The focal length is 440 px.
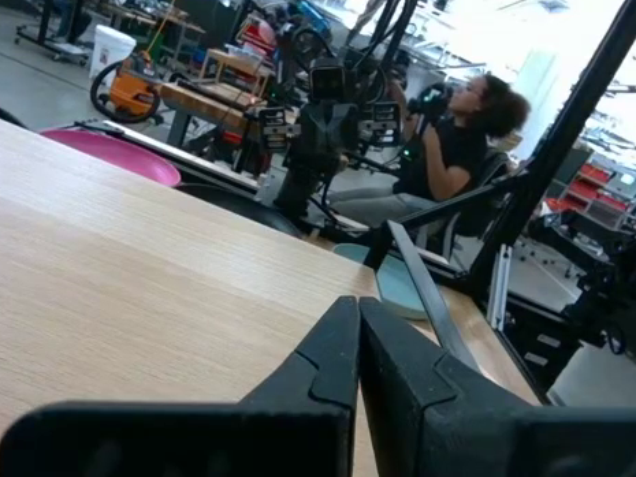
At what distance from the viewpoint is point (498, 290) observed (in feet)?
2.593

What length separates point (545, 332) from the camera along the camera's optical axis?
0.862m

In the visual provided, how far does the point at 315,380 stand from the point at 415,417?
0.049ft

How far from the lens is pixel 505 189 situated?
78.5 centimetres

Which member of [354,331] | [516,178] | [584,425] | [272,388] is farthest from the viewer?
[516,178]

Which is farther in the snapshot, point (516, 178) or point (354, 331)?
point (516, 178)

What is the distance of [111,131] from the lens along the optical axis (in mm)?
795

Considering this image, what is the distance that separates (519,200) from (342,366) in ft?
2.680

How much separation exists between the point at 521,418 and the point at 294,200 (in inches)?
28.64

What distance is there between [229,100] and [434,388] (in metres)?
2.013

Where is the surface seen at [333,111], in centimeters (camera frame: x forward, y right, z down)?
(63.4, 2.1, -18.2)

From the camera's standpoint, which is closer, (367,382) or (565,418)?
(565,418)

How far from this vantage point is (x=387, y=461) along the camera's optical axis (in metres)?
0.077

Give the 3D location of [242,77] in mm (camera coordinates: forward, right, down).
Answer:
(2255, -383, -822)

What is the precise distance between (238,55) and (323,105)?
1.775 m

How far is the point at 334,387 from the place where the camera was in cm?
6.2

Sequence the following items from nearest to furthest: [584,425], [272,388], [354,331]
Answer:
1. [584,425]
2. [272,388]
3. [354,331]

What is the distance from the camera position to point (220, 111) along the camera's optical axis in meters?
1.786

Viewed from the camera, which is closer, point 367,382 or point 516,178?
point 367,382

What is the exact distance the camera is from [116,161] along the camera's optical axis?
69.5cm

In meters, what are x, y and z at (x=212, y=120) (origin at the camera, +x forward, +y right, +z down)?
(1.793, -0.426, -0.476)

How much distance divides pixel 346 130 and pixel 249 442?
626 mm

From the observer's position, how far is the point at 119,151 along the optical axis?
0.718m
